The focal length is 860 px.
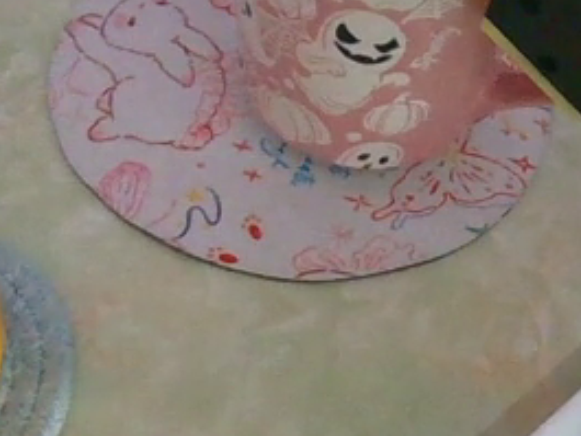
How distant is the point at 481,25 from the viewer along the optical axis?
0.698 feet

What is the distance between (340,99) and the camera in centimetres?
24.7

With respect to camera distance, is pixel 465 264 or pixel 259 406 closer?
pixel 259 406

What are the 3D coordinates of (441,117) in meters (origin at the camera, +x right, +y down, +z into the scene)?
(0.045, -0.030, 0.255)

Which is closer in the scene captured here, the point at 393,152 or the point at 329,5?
the point at 329,5

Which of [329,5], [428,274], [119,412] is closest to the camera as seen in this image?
[329,5]

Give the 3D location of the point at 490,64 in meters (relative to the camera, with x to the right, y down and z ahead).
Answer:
(0.057, -0.043, 0.240)

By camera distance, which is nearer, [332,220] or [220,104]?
[332,220]

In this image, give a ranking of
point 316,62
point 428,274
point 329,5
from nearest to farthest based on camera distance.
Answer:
1. point 329,5
2. point 316,62
3. point 428,274

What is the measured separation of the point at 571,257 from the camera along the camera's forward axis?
28.3cm

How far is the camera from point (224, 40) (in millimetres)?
332

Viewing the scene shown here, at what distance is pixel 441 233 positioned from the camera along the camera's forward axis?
286 millimetres

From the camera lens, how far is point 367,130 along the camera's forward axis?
256 millimetres

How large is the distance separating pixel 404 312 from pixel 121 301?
89mm

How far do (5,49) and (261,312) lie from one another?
5.67 inches

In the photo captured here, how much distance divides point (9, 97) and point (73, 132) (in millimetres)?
30

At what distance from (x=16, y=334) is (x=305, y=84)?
0.370ft

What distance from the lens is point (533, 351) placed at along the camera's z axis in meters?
0.265

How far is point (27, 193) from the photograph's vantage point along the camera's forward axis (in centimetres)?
29.9

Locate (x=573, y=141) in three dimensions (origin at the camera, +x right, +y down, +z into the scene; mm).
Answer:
(104, -28, 309)

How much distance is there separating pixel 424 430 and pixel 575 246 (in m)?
0.085

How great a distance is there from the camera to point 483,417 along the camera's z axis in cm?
25.4

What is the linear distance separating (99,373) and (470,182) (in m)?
0.137
